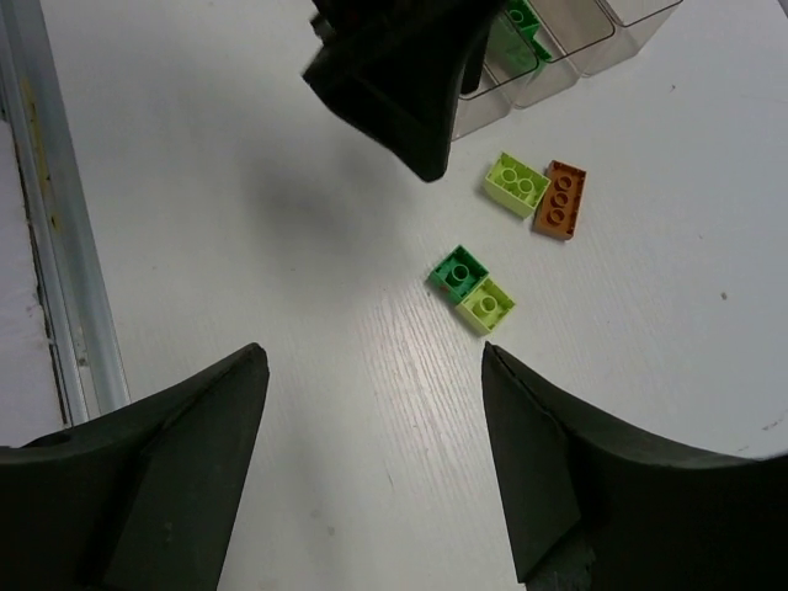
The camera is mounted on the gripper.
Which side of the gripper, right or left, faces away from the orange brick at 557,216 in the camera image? Left
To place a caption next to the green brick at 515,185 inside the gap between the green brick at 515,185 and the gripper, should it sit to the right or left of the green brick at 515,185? Left
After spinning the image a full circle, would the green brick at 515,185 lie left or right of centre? Right
